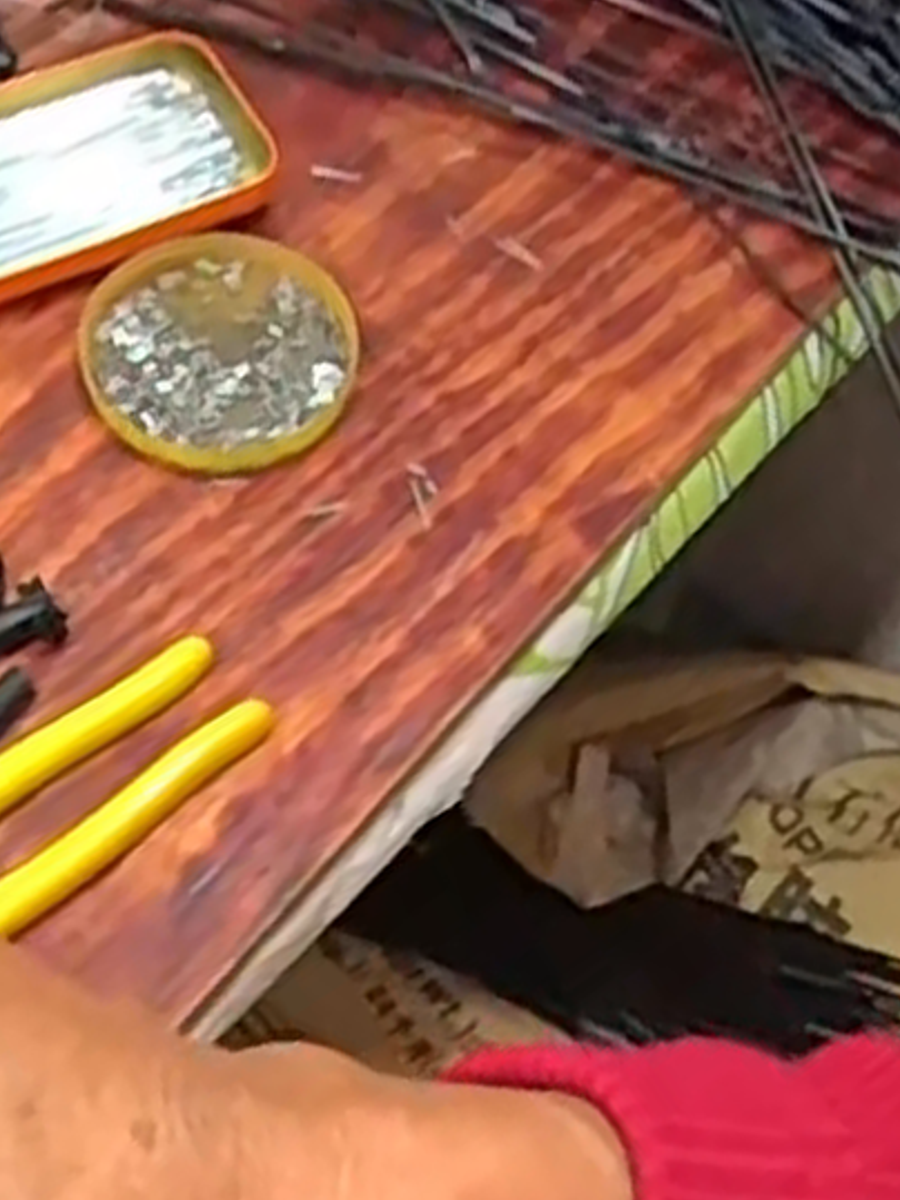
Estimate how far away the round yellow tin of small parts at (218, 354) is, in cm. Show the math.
Edges: (76, 354), (361, 354)
Real span ≈ 8.8 cm
Apparent span = 361 − 76 = 285 px
Focal length ≈ 1750 px
Distance = focal length × real span ÷ apparent span = 1750 × 8.8 ÷ 285 = 54.0 cm
